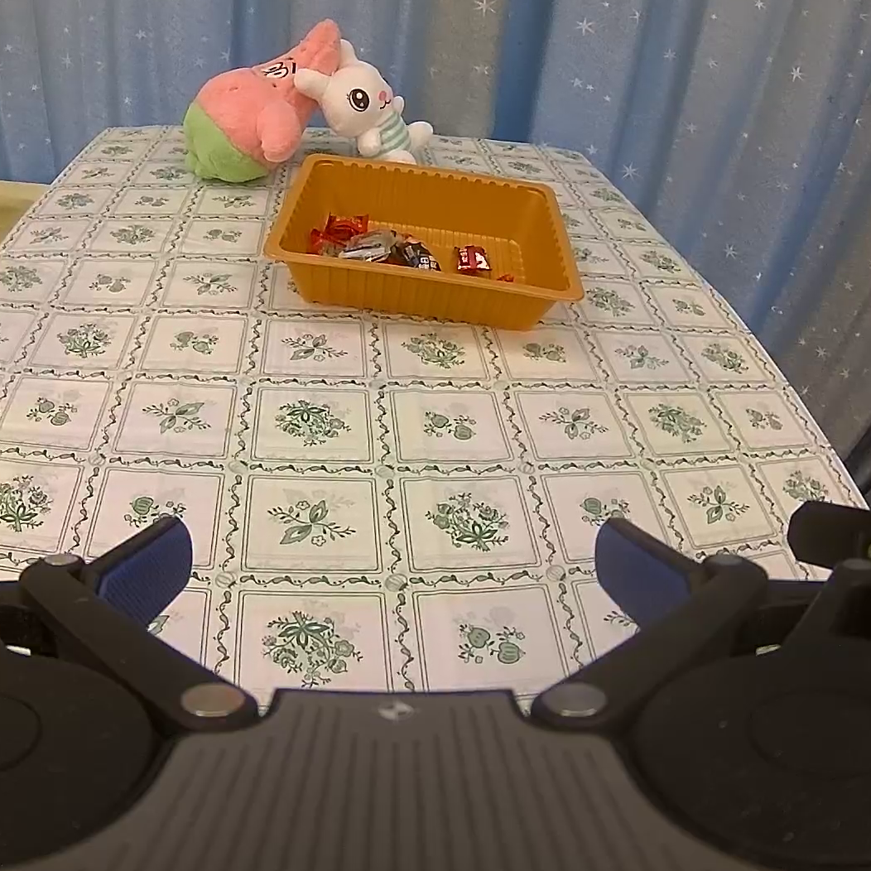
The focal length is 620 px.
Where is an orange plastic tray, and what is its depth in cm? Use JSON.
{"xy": [536, 214], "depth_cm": 63.6}
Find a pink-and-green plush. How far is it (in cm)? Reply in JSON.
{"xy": [245, 126], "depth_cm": 65.7}
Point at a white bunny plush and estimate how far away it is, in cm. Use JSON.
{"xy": [366, 114], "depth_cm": 71.1}
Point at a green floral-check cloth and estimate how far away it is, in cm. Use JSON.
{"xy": [328, 413], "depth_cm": 45.3}
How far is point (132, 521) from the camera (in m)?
0.361
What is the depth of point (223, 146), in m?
0.669
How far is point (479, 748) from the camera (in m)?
0.053
